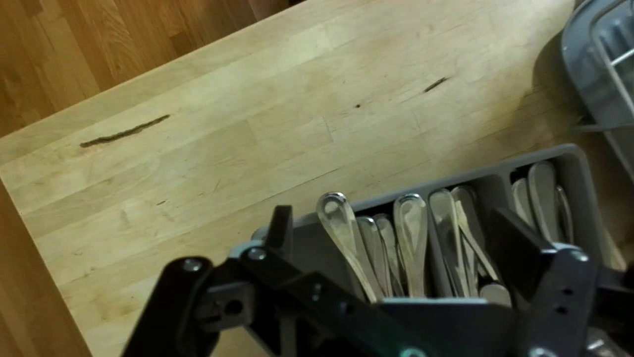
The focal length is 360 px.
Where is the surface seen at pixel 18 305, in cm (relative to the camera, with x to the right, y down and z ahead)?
(-103.5, 42.9, 125.1)

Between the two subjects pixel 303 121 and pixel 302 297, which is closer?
pixel 302 297

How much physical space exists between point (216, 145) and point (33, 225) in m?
0.178

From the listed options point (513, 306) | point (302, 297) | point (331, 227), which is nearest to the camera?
point (302, 297)

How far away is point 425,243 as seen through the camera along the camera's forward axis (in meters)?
0.273

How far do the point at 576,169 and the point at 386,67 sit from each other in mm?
163

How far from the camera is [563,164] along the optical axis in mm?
278

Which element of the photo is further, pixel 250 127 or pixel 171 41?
pixel 171 41

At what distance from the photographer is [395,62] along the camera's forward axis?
30.1 cm

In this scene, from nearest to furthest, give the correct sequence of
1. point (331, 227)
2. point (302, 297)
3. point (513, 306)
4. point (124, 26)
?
point (302, 297) < point (331, 227) < point (513, 306) < point (124, 26)

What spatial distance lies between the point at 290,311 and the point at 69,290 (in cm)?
32.4

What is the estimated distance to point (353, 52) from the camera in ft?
0.986

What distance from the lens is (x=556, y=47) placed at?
298mm

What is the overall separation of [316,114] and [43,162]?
239 millimetres

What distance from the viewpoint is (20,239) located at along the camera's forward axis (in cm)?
122.9

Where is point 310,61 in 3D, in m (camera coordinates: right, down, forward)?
(-0.007, -0.099, 0.302)

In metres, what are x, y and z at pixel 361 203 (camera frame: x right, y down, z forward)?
(0.031, 0.017, 0.270)

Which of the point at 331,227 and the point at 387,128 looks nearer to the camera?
the point at 331,227

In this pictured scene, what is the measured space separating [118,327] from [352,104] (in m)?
0.287

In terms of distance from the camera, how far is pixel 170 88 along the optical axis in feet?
1.004

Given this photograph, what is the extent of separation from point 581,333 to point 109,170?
0.337 metres

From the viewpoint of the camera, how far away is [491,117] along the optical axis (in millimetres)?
304

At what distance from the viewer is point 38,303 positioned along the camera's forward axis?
1.248 metres
